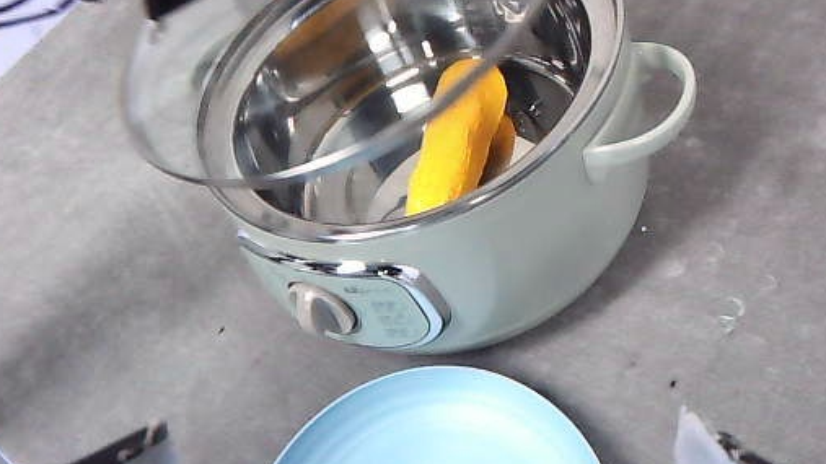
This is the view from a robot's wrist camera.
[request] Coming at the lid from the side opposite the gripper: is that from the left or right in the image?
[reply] left
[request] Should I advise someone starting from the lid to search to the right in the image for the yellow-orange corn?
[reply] yes
